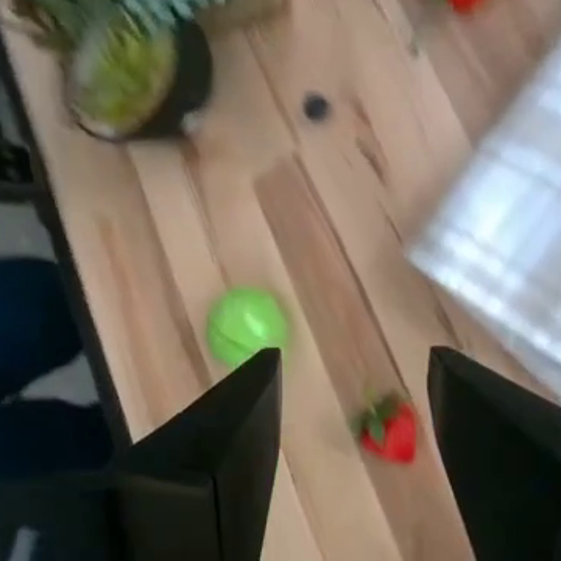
Prompt: Which direction, right or left, do you sweep the bright green ball to get it farther from the gripper, as the camera sees it?
Response: left

Prompt: If the bright green ball is dragged toward the little red strawberry at column 390, row 432, which side of the bright green ball leads, left or right?
Response: right

Prompt: Which vertical line of a 3x3 composition grid lies farther from the little red strawberry at column 390, row 432: right or left?
Response: left

